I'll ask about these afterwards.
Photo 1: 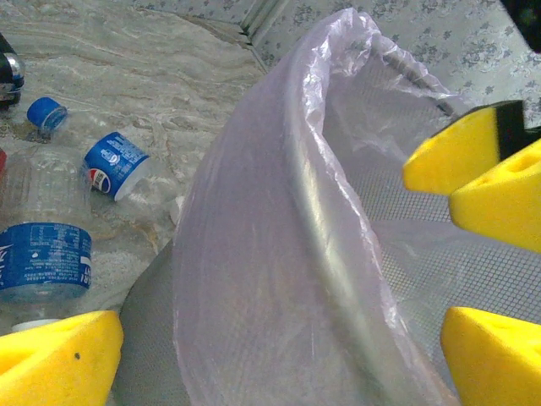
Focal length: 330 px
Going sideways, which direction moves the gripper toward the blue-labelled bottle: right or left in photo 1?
left
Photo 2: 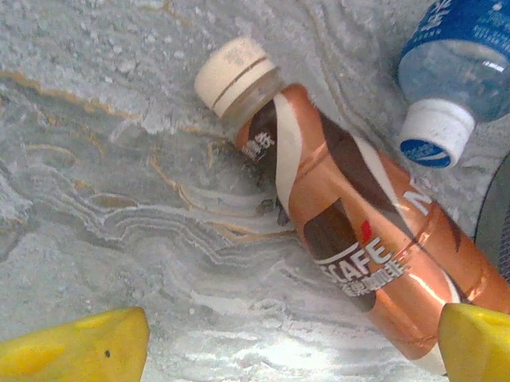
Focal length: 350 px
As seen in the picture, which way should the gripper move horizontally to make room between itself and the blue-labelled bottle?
left
